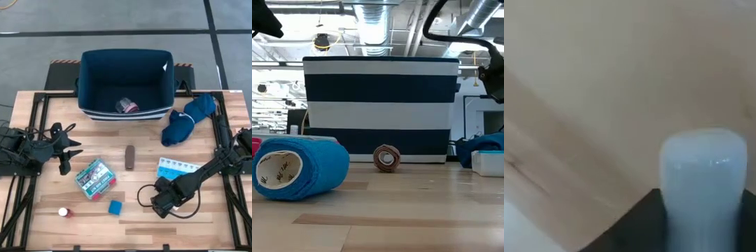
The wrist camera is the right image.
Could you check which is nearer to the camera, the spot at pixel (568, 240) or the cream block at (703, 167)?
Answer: That would be the cream block at (703, 167).
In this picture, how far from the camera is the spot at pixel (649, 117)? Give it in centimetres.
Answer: Around 11.1 cm.
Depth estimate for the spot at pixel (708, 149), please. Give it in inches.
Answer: 3.5 in, roughly.
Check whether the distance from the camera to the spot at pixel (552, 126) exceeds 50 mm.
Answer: Yes.
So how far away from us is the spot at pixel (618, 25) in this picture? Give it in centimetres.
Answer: Estimated at 10.5 cm.
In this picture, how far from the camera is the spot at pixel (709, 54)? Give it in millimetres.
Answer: I'd say 102 mm.
